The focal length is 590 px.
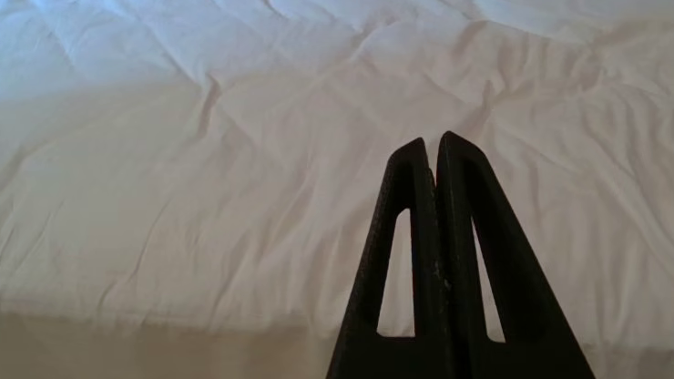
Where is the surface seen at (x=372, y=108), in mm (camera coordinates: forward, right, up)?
(634, 40, 87)

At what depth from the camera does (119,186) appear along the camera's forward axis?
1.901ft

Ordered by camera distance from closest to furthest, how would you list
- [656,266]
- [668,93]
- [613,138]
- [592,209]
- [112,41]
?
1. [656,266]
2. [592,209]
3. [613,138]
4. [668,93]
5. [112,41]

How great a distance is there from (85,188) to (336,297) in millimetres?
274

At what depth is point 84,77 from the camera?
0.711m

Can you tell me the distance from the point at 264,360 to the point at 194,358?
65 mm

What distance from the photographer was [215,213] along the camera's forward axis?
1.792 feet

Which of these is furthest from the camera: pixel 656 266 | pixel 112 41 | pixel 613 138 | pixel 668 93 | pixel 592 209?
pixel 112 41

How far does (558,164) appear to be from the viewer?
55.3cm

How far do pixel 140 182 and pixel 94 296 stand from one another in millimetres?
118

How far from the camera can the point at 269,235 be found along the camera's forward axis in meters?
0.525

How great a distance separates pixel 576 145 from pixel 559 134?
2.2 centimetres

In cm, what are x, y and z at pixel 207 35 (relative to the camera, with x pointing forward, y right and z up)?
(77.0, -16.6, 19.9)

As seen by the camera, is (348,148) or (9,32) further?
(9,32)

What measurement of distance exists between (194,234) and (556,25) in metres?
0.525

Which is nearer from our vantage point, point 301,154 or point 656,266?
point 656,266

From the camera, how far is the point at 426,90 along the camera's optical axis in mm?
655

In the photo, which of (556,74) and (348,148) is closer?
(348,148)

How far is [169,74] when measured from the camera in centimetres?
71.0

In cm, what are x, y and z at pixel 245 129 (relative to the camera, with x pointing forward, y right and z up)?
(62.4, -9.4, 6.3)

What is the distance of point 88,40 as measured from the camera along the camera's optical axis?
2.534 ft

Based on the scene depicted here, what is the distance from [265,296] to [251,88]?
277 millimetres

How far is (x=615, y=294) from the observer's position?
46.0 cm
